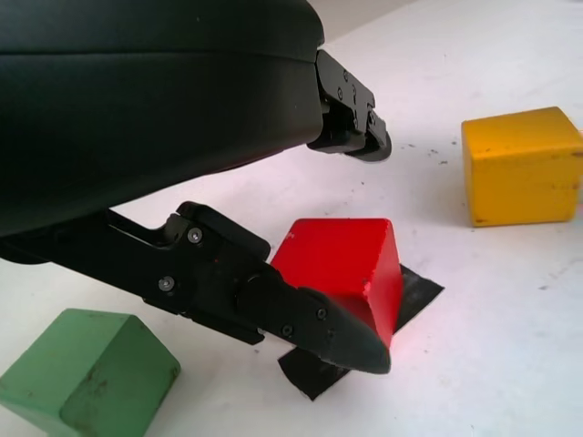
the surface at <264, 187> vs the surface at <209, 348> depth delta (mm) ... 85
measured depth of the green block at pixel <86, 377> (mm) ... 132
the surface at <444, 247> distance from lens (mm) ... 195
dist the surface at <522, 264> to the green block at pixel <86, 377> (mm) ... 200
